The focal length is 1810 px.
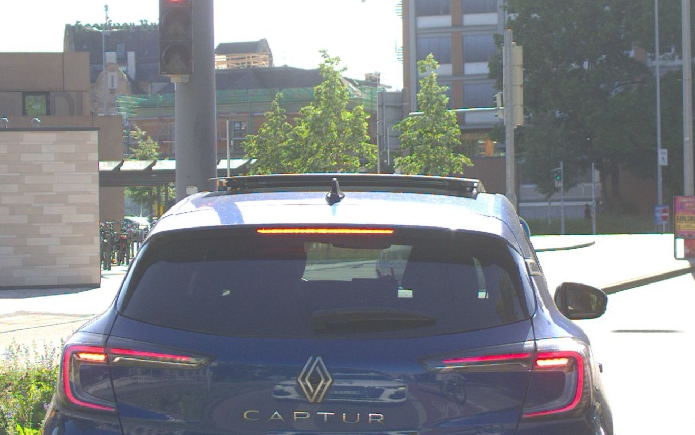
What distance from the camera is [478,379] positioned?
4.97 meters

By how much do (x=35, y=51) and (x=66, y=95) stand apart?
207cm

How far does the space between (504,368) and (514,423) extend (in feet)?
0.57

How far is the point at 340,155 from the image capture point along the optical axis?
205 ft

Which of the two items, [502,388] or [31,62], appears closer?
[502,388]

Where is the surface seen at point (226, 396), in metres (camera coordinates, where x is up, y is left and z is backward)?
(-0.49, 0.33, -4.95)

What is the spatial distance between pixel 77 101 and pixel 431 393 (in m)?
66.3

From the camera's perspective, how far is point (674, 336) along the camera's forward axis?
777 inches

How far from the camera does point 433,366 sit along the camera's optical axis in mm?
4942

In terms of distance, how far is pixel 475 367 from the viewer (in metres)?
4.98

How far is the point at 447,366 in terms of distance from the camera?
4968mm

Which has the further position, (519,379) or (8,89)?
(8,89)

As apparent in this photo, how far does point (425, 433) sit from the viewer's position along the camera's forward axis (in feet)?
16.2

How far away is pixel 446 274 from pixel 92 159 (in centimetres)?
2776

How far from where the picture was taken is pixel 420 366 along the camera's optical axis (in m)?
4.97

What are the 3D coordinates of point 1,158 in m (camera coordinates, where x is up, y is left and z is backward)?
(1.04, 6.17, -32.15)

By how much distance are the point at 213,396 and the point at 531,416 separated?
0.89m

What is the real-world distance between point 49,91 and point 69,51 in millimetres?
1733

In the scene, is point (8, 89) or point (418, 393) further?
point (8, 89)

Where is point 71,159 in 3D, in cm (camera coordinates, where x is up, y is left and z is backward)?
(103, 496, -3247)

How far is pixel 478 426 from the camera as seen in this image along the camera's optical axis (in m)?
4.95
